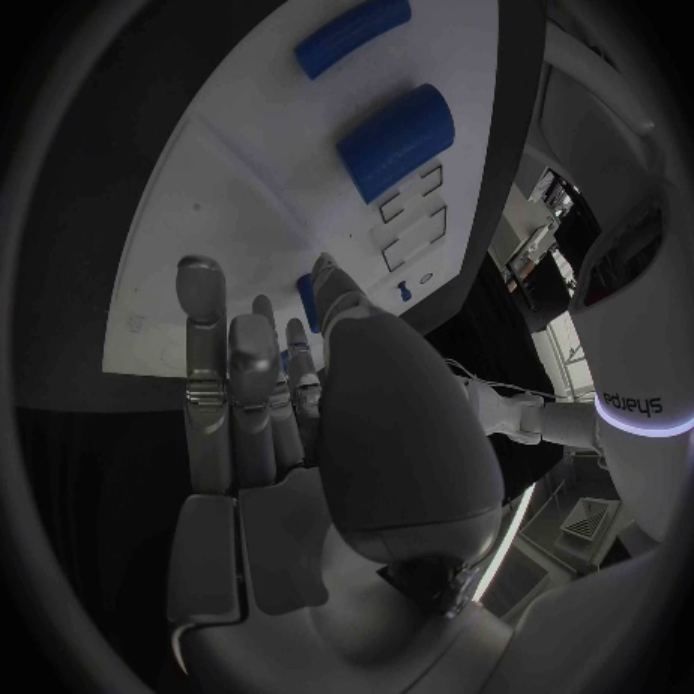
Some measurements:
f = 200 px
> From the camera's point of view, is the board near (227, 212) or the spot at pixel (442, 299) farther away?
spot at pixel (442, 299)
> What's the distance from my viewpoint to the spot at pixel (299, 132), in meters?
0.078
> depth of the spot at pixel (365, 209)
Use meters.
0.143
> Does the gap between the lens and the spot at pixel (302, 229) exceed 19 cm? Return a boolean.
false
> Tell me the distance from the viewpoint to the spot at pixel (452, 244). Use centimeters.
24.4
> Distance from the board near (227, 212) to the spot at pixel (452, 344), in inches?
61.9
